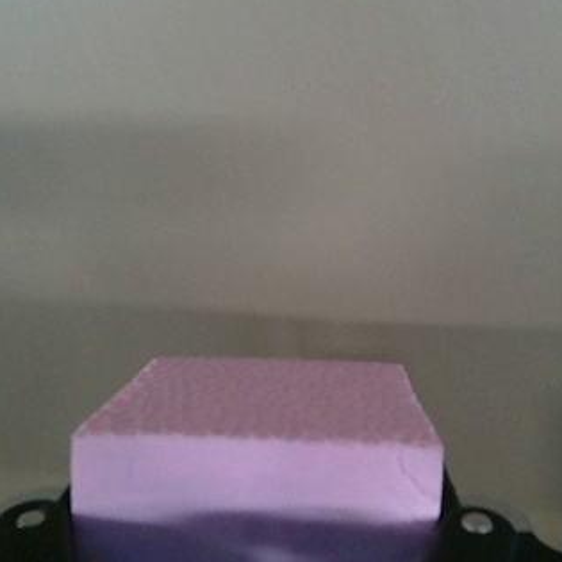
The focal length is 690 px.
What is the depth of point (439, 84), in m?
0.201
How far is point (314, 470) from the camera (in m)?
0.110
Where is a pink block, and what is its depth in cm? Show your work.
Location: (257, 493)
Edges: (72, 496), (439, 496)
Span in pixels = 439 - 72 = 367 px
True span ≈ 6.0 cm
Depth = focal length * true span / span in pixels = 690 * 6.0 / 367 = 11.3 cm
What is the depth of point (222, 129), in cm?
21.1
